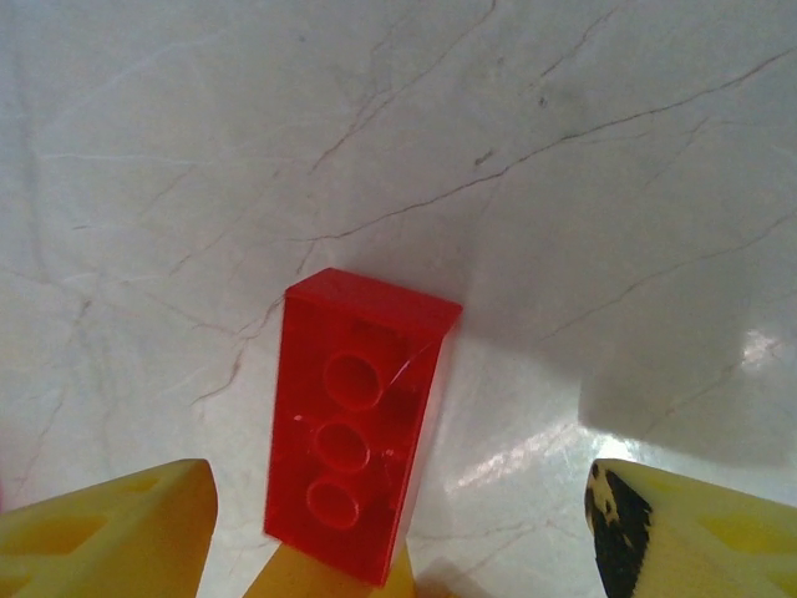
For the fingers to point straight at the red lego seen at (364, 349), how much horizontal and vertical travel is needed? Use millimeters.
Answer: left by 7, up by 23
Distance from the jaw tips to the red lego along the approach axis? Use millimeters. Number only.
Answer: 12
